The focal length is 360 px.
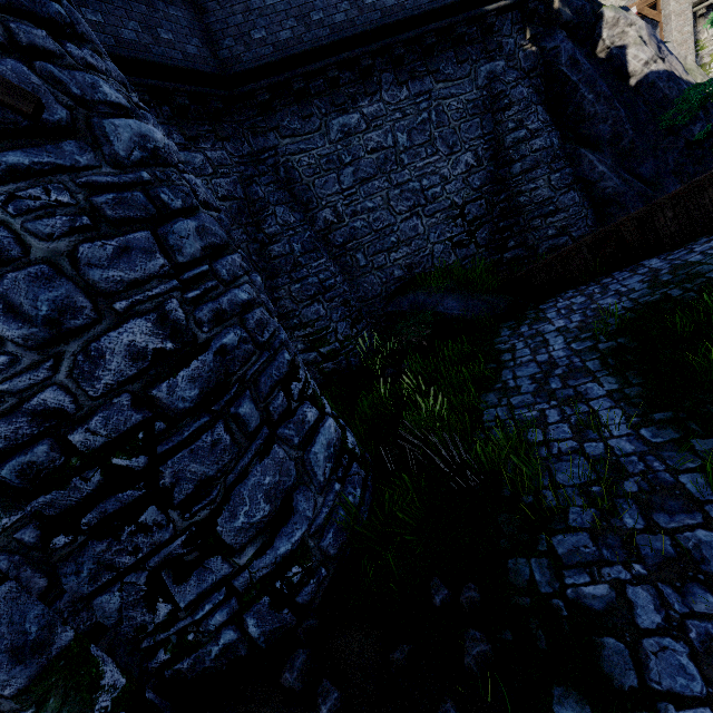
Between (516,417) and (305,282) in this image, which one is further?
(305,282)

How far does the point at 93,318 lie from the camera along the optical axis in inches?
113

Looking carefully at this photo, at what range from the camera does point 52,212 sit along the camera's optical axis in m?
2.82

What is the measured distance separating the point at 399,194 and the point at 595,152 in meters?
6.00

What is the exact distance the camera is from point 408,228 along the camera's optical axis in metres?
11.4

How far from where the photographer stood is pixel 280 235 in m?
9.55

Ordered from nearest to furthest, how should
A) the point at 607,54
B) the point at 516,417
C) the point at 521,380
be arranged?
the point at 516,417
the point at 521,380
the point at 607,54

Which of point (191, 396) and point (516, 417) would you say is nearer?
point (191, 396)

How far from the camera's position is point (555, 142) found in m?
10.9

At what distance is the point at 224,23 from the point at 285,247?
535 centimetres

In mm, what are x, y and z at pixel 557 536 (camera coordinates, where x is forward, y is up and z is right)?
(3506, -1769, 1978)

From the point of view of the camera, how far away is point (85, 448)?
9.59 feet

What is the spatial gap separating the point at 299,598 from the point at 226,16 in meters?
12.0

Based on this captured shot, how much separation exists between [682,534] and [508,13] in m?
14.1

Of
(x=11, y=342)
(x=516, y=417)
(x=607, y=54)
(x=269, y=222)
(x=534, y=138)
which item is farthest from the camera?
(x=607, y=54)

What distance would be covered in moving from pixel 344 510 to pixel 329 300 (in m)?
6.17

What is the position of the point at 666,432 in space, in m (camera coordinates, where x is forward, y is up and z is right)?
(4.16, -0.89, 3.62)

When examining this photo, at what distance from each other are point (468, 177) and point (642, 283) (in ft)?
20.4

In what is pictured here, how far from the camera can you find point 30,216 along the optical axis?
276 cm

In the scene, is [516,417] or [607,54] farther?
[607,54]

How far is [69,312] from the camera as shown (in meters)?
2.79

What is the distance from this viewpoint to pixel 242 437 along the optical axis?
3.84 metres

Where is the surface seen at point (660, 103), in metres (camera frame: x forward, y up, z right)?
(11.12, 7.91, 9.47)
